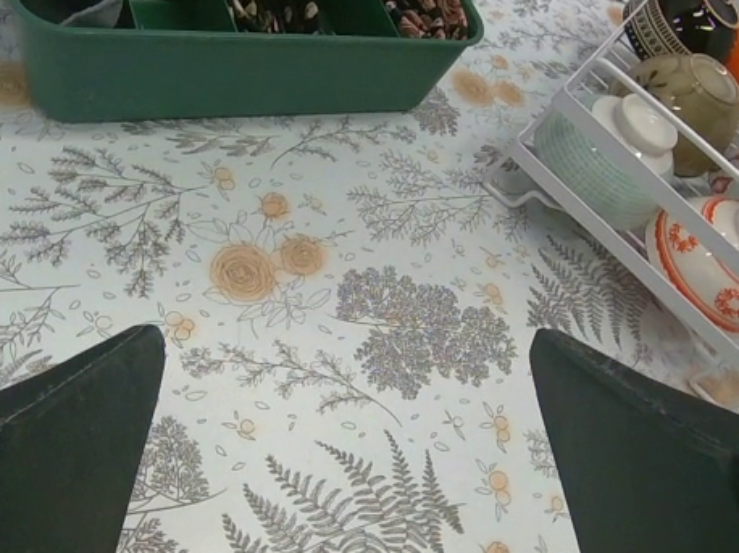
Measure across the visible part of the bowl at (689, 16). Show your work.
Actual size ≈ 9.5 cm
Edges: (626, 17), (737, 22)
Apparent size = √((737 − 626)² + (22 − 17)²) = 111 px
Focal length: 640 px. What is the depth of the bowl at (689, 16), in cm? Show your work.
Distance from the camera = focal length × actual size / apparent size = 640 × 9.5 / 111 = 54.8 cm
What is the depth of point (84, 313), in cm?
33.4
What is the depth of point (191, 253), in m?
0.374
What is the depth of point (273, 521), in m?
0.320
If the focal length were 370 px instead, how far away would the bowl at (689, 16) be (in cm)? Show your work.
Distance from the camera = focal length × actual size / apparent size = 370 × 9.5 / 111 = 31.7 cm
